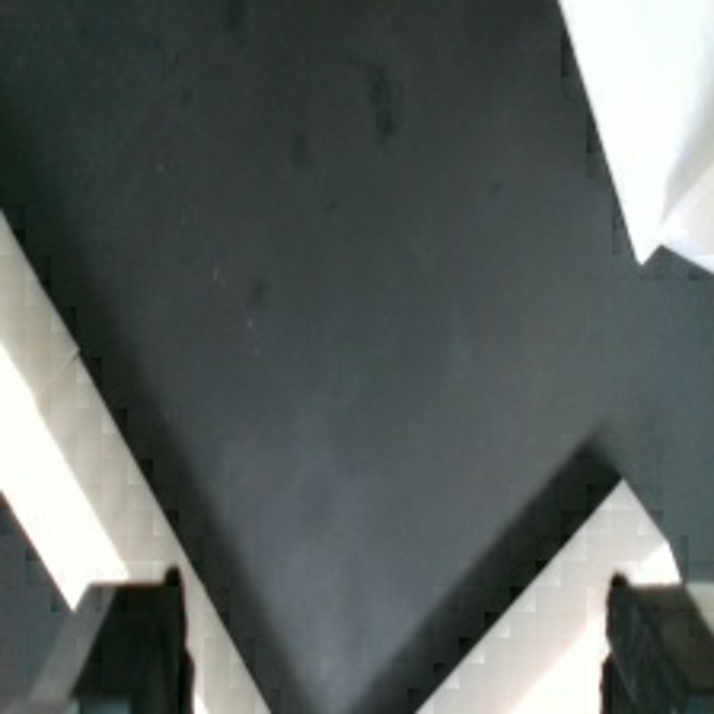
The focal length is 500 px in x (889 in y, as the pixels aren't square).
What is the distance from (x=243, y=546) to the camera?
204mm

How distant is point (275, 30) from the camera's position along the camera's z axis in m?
0.173

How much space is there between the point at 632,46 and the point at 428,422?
105mm

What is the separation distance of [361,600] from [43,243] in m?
0.143

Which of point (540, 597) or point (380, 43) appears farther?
point (540, 597)

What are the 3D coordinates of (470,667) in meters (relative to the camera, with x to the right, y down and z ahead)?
(0.045, 0.075, 0.212)

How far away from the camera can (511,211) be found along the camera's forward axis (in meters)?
0.187

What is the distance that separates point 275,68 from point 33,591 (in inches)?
5.97

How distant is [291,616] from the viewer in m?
0.210

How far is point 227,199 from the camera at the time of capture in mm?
182

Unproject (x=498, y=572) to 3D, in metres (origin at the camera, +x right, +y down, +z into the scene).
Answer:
(0.057, 0.052, 0.211)

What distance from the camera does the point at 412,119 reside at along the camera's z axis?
0.592 ft

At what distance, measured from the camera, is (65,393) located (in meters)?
0.177

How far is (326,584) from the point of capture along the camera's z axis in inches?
8.20

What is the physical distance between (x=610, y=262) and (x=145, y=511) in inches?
7.25

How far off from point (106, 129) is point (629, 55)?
184mm

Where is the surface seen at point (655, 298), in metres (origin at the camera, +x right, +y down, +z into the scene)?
(0.113, -0.012, 0.195)

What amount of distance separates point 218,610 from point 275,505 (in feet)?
0.117

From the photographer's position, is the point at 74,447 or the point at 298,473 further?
the point at 298,473

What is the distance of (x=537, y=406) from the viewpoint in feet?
0.656
